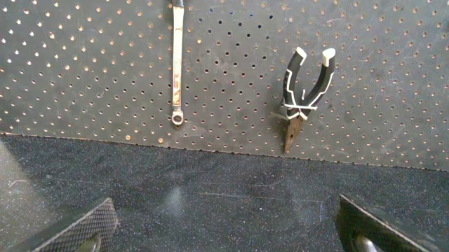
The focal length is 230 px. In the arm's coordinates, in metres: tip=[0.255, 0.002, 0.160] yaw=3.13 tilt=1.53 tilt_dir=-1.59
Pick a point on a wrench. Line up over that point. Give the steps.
Wrench: at (177, 63)
Where the gripper would land: below the image
Error right in the image ≈ -0.073 m
Error up in the image ≈ 0.246 m
Image right, in the arm's axes = (cos(yaw), sin(yaw)) = (cos(3.13), sin(3.13)) = (-1.000, 0.012)
Image up, in the arm's axes = (-sin(yaw), cos(yaw)) = (-0.012, -1.000)
Move = error right × image right + error up × image up = -0.073 × (-1.000, 0.012) + 0.246 × (-0.012, -1.000) = (0.070, -0.247) m
Target = tip + move = (0.255, 0.002) + (0.070, -0.247) = (0.325, -0.245) m
Distance to move = √(0.070² + (-0.247)²) = 0.257 m
Lined up to begin with (within 0.02 m)? 0.257 ≥ 0.02, so no
